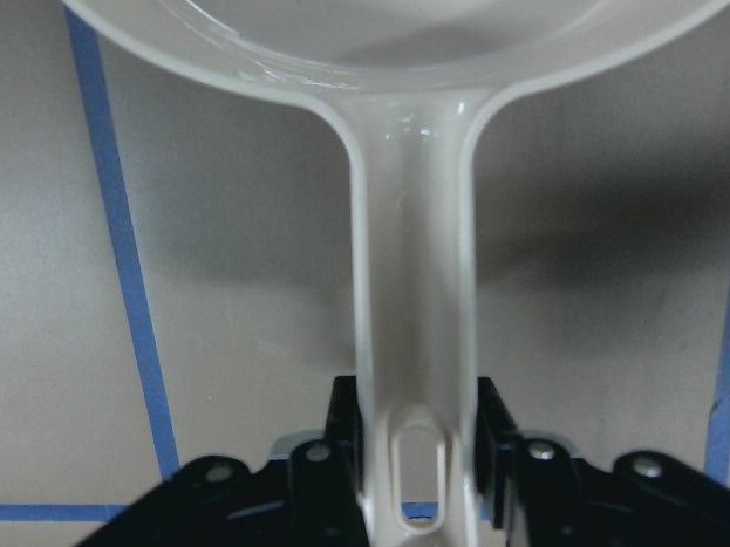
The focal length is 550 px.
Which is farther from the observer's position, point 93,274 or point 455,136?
point 93,274

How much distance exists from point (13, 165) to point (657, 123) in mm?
239

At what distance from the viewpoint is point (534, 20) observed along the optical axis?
17.9 cm

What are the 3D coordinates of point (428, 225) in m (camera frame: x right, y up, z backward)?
(0.019, 0.014, -0.161)

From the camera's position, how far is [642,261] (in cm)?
20.5

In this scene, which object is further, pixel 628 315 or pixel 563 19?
pixel 628 315

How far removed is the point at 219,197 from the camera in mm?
210

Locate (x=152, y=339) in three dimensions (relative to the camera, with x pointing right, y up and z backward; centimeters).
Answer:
(-8.8, -2.7, -22.9)

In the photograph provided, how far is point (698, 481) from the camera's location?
0.314ft

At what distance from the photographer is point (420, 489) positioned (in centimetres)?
22.6

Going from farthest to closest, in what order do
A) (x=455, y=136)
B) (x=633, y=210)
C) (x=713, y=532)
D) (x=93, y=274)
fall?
(x=93, y=274)
(x=633, y=210)
(x=455, y=136)
(x=713, y=532)

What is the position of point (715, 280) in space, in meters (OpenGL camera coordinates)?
(0.133, -0.003, -0.205)

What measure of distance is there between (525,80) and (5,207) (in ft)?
0.661

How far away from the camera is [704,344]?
0.699 ft

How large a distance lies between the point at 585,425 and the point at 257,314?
0.471ft

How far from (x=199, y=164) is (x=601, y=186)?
149 mm

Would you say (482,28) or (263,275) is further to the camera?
(263,275)

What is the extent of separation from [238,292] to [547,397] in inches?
5.25

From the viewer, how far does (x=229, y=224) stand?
0.212 meters

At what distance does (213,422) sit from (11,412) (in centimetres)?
9.2

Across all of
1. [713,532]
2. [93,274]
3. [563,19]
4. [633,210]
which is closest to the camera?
[713,532]

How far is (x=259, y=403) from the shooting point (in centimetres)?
23.5

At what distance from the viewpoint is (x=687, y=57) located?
0.603 ft
